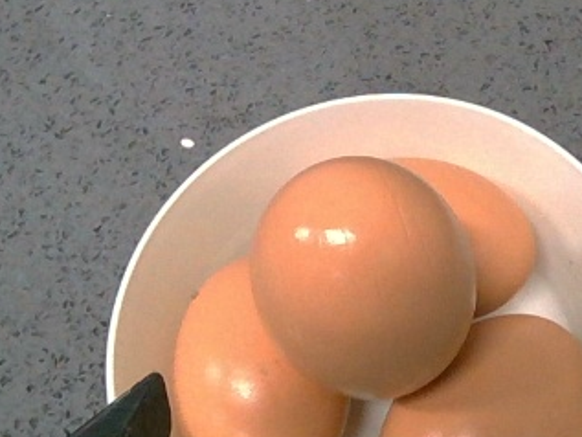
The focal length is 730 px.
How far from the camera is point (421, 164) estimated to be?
0.598 feet

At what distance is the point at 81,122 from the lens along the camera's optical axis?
0.264 meters

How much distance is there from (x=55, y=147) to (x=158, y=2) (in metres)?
0.070

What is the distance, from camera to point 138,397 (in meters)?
0.096

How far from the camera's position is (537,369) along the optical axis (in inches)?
5.82

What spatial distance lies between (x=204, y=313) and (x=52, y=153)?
0.116 metres

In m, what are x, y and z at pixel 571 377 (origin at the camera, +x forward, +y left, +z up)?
(0.148, -0.059, -0.034)

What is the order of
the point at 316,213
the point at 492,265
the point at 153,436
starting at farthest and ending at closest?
1. the point at 492,265
2. the point at 316,213
3. the point at 153,436

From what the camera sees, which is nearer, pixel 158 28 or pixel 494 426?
pixel 494 426

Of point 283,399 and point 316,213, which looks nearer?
point 316,213

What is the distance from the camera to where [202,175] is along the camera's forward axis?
18.3 centimetres

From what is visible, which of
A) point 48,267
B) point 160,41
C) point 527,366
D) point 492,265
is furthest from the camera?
point 160,41

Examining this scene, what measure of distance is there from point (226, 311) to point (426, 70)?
11.9 centimetres

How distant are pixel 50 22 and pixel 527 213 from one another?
20.4 centimetres

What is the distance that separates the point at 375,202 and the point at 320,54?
0.468 feet

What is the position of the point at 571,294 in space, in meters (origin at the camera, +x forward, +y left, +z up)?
(0.165, -0.066, -0.018)

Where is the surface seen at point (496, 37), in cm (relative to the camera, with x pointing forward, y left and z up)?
(24.6, -7.1, 6.2)

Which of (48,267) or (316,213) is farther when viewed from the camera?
(48,267)

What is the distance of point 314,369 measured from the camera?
0.138 metres

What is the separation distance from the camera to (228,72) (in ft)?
0.860

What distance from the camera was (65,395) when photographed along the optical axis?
21.4cm

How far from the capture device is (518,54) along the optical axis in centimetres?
24.0
